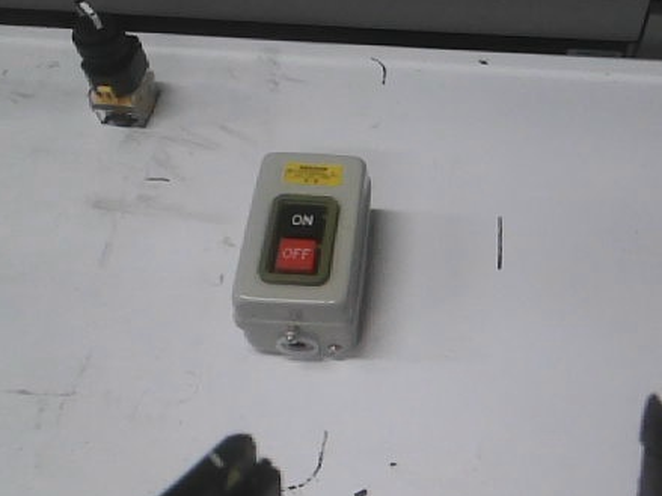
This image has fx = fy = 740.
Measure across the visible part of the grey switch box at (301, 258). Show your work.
Actual size ≈ 10.6 cm
Edges: (291, 356), (313, 153)
Size in pixels = sqrt((313 - 291)^2 + (356 - 153)^2) = 204 px
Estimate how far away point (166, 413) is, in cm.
36.3
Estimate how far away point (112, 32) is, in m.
0.423
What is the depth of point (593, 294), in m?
0.408
